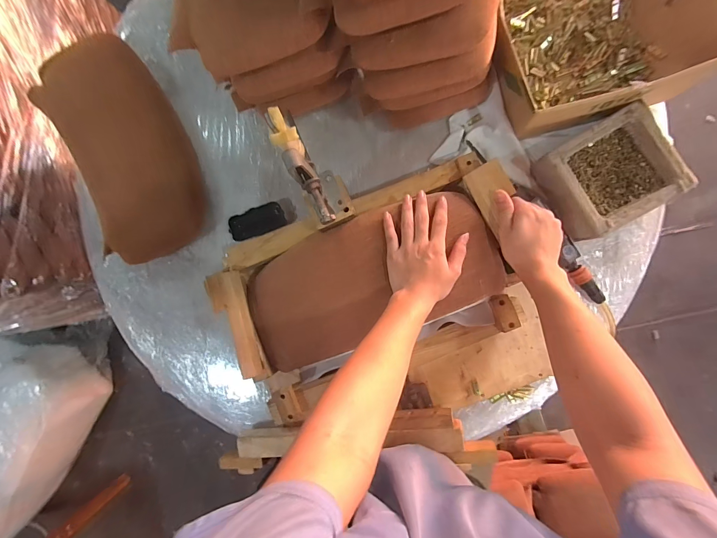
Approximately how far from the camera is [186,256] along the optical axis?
2.142 feet

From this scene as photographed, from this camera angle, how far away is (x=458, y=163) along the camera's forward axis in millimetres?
548

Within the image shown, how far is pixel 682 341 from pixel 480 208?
1.32 m

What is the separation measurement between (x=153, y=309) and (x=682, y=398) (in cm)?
184.4

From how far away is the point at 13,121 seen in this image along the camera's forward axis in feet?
2.40

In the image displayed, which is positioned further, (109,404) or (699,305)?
(109,404)

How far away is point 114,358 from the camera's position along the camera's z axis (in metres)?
1.52

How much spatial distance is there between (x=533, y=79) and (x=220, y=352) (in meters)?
0.79

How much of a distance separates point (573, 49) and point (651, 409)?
60.2 centimetres

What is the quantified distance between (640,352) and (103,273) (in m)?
1.77

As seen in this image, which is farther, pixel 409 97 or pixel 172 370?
pixel 172 370

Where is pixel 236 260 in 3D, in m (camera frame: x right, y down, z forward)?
(-0.218, -0.016, 0.573)

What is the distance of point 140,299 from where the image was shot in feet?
2.17

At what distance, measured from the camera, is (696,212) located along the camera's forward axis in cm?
127.3

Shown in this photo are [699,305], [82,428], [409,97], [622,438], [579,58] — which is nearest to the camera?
[622,438]

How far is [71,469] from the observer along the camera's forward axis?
148.3 centimetres

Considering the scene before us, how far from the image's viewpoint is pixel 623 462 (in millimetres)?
315

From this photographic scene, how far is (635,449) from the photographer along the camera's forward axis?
12.22 inches

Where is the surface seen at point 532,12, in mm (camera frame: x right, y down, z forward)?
(310, -458, 573)

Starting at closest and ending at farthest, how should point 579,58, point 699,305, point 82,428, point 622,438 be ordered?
point 622,438 → point 579,58 → point 699,305 → point 82,428

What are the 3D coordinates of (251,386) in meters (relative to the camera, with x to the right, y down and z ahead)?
(-0.216, 0.239, 0.651)

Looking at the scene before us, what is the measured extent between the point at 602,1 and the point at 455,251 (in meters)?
0.53
